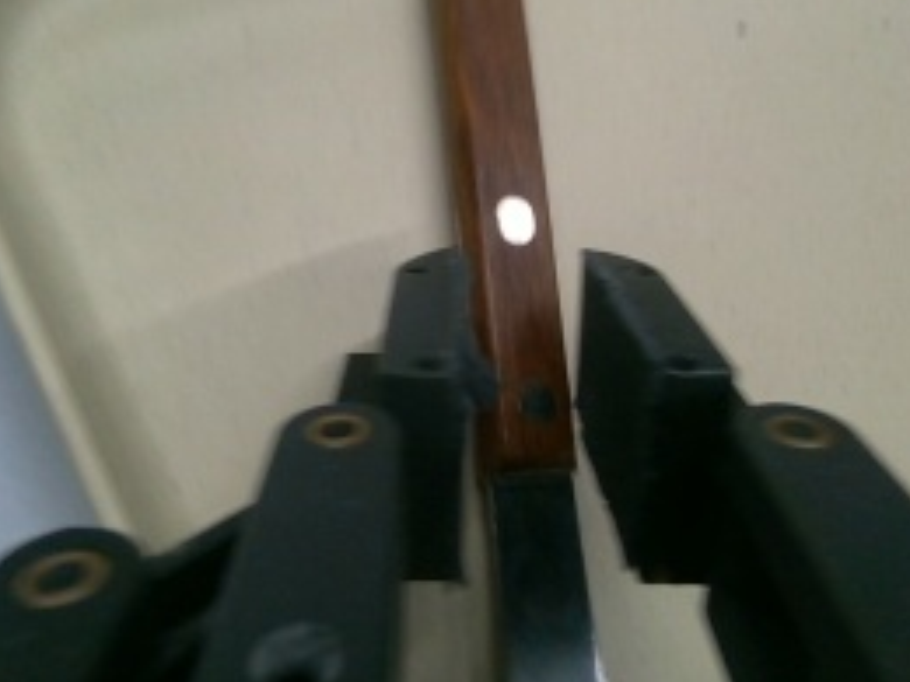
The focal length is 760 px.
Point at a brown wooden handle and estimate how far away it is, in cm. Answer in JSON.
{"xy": [523, 435], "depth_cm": 9.8}
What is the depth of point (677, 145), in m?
0.146
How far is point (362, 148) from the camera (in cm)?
12.4
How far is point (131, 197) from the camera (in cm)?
11.0
